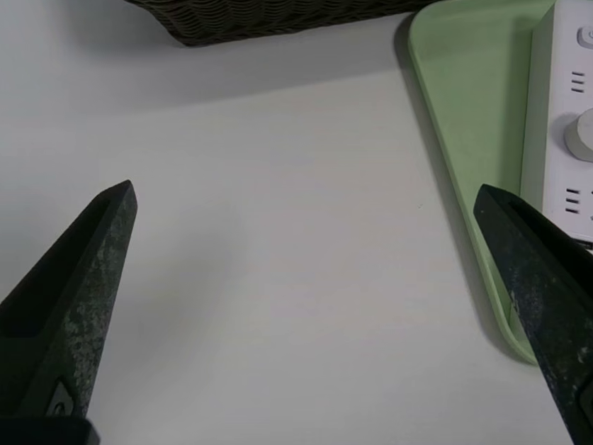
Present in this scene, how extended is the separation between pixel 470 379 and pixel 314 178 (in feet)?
0.52

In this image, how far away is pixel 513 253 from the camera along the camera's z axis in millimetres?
110

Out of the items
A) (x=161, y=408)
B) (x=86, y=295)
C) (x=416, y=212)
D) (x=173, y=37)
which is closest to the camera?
(x=86, y=295)

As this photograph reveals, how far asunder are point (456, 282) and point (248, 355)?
0.14m

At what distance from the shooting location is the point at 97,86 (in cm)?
33.3

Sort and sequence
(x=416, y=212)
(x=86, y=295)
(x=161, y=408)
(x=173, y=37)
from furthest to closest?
(x=173, y=37) > (x=416, y=212) > (x=161, y=408) > (x=86, y=295)

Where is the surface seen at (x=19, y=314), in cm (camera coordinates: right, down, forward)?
(-4.7, 1.6, 7.5)

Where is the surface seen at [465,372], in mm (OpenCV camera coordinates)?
(101, 89, 280)

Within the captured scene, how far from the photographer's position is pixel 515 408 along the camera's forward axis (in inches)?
10.82

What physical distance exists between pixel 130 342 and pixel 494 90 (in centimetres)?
30.5

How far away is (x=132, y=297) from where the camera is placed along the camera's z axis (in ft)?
0.94

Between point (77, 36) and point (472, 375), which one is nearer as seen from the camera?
point (472, 375)

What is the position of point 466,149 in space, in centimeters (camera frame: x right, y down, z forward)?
(11.7, -5.1, 32.2)

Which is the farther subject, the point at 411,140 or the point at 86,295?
the point at 411,140

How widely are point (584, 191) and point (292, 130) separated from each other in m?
0.19

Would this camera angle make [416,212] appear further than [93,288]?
Yes

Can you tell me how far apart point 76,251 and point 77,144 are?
0.26m

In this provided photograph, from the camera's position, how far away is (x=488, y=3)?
35.3cm

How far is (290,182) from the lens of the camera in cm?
31.3

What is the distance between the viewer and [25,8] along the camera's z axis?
0.35 m

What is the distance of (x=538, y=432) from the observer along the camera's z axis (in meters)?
0.27

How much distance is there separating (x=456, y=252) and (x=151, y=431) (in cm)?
21.8

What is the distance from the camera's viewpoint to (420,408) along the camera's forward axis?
273 mm
